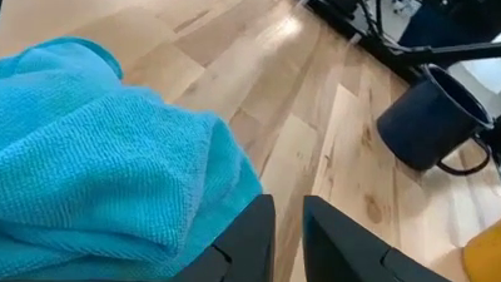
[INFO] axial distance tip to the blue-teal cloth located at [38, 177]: 5 centimeters
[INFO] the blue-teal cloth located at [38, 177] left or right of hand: Left
